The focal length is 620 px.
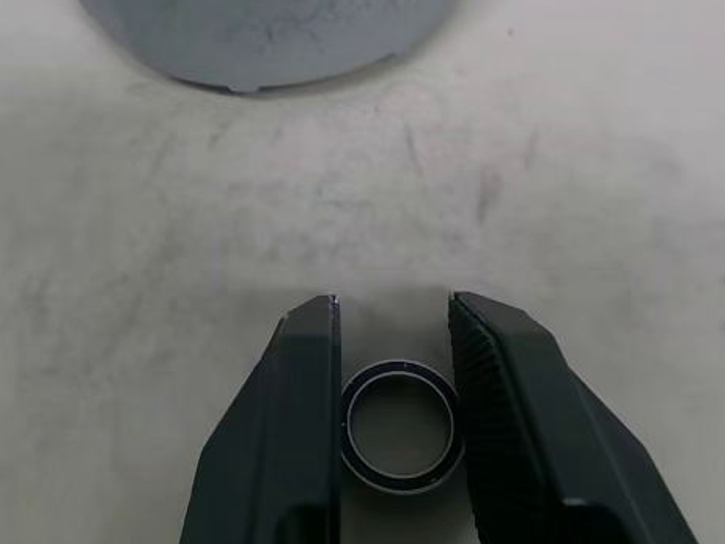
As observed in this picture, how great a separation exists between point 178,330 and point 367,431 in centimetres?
3.6

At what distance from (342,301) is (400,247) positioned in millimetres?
15

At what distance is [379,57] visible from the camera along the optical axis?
13.2 centimetres

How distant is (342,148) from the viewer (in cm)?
12.2

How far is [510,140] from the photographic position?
12.3 centimetres

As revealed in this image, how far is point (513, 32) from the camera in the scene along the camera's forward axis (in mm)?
139

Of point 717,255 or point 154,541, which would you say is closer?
point 154,541

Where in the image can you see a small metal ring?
(401,430)

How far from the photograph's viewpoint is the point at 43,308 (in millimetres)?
105

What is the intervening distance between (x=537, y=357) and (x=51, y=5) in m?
0.14

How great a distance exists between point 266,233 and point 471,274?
0.122 feet

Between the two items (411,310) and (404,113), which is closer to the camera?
(411,310)

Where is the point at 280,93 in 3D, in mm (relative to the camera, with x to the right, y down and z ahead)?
(-17, -38, 129)

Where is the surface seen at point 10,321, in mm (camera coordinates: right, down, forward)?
(-61, 9, 104)

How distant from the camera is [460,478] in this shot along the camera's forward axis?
9.3 centimetres

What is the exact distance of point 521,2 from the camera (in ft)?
0.47

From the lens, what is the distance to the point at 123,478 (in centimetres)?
9.2
